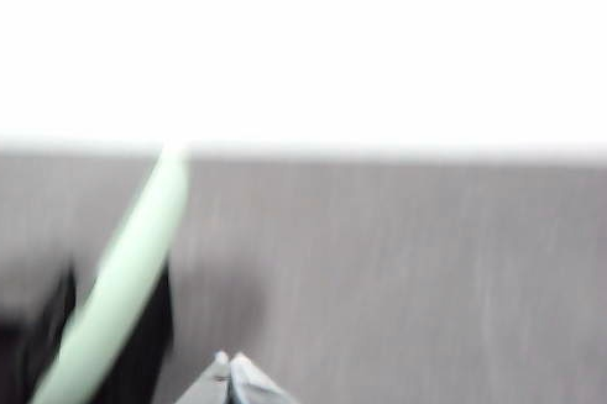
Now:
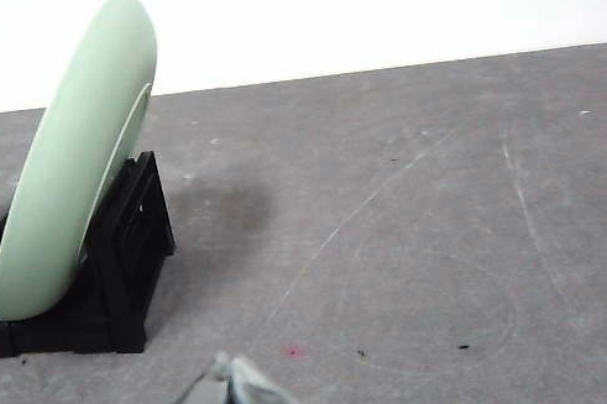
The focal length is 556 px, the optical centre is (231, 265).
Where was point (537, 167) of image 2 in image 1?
[506, 290]
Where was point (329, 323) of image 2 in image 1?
out of view
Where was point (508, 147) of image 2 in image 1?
[483, 264]
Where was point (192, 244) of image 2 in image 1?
[192, 336]
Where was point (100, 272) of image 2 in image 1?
[116, 387]
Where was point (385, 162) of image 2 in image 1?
[371, 265]
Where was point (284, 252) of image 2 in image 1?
[277, 356]
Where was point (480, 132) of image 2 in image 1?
[459, 243]
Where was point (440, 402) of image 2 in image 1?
out of view
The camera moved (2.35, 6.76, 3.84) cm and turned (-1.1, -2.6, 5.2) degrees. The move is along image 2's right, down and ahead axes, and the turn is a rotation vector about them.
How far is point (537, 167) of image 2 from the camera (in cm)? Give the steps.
Match in image 1: (506, 290)
Lens distortion: small
With the camera's turn undone = (506, 290) rotated by (1.1, 2.6, -5.2) degrees = (539, 253)
Shift in y = 253 - 167 = 86 px
Pixels from centre = 253 - 265 = -12 px
Depth = (focal length · move down - pixels from centre · move ahead) / shift = (556 · 6.76 - (-12) · 3.84) / 86 = (3758.56 - (-46.08)) / 86 = 3804.64 / 86 = 44.2 cm
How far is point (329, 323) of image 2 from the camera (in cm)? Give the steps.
Match in image 1: out of view, so can't triangulate
Depth ≈ 32.5 cm
